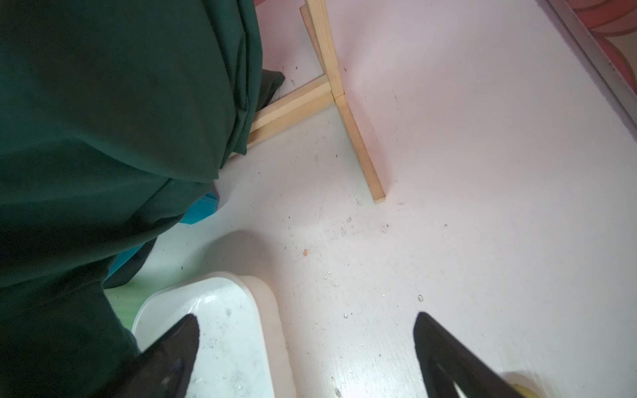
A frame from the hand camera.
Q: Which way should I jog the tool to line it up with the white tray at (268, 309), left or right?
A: I'd say left.
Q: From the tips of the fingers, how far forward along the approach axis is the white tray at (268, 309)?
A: Approx. 0.100 m.
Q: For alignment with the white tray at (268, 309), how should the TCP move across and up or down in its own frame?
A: You'd move 0.043 m to the left and 0.117 m down.
